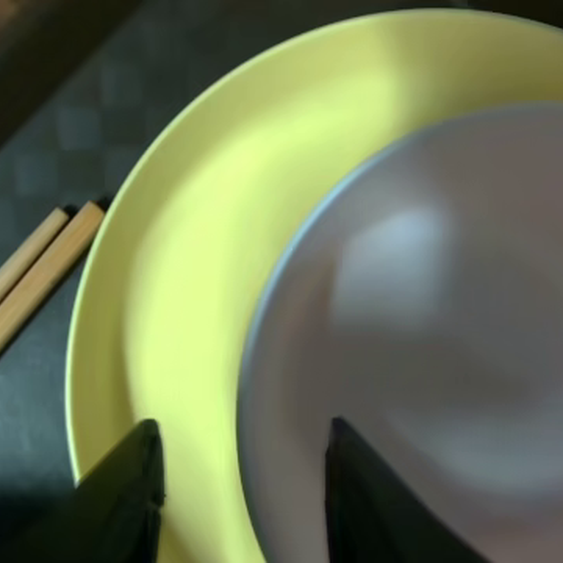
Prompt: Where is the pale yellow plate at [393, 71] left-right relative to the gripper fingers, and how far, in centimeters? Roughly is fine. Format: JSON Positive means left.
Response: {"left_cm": -4}

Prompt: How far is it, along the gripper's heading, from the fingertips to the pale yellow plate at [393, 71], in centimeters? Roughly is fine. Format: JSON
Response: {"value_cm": 8}

